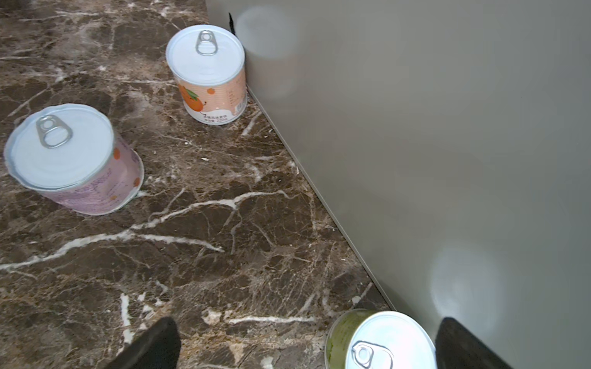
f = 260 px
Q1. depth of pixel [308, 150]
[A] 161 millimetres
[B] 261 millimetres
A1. [B]

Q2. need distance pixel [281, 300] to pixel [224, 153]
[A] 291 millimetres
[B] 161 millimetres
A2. [B]

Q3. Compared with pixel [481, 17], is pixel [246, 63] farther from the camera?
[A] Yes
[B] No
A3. [A]

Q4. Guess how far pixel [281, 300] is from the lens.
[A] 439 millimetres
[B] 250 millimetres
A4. [B]

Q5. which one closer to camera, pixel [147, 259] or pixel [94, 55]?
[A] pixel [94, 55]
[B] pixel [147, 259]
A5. [B]

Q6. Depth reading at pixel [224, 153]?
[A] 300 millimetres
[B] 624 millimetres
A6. [A]

